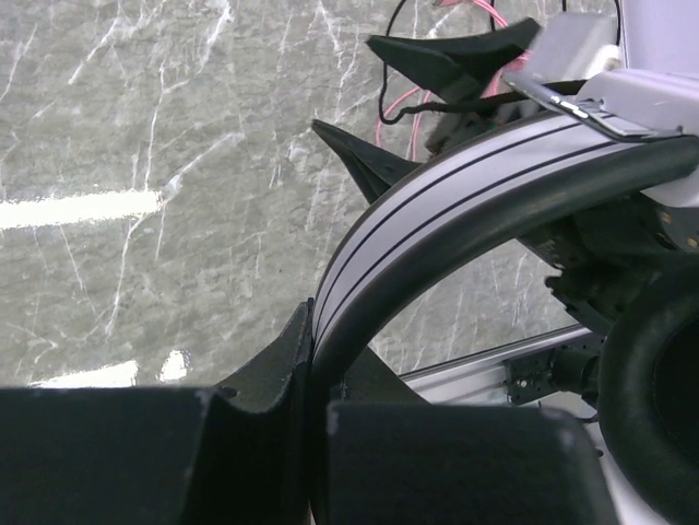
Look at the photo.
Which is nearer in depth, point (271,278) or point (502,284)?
point (271,278)
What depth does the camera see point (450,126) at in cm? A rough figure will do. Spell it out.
twenty-eight centimetres
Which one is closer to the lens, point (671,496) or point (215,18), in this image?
point (671,496)
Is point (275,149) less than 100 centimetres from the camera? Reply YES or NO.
YES
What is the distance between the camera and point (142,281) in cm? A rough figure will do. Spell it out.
forty-four centimetres
